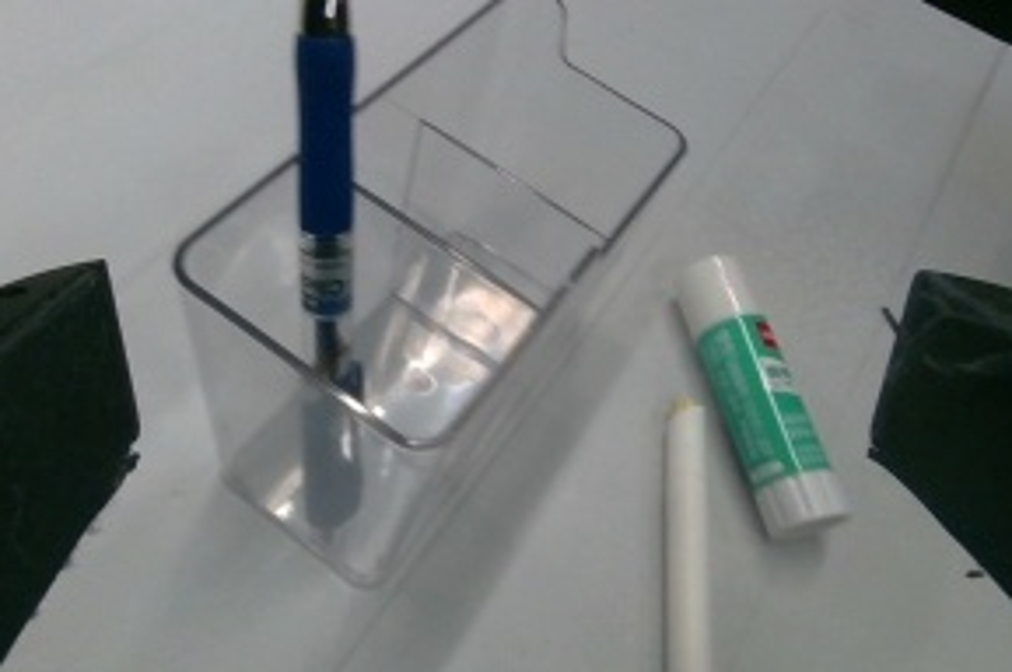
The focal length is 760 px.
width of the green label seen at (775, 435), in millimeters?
Just about 23 mm.
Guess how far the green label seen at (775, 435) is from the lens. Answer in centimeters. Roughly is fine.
24 cm.
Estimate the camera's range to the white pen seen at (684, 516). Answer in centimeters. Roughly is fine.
23 cm from the camera.
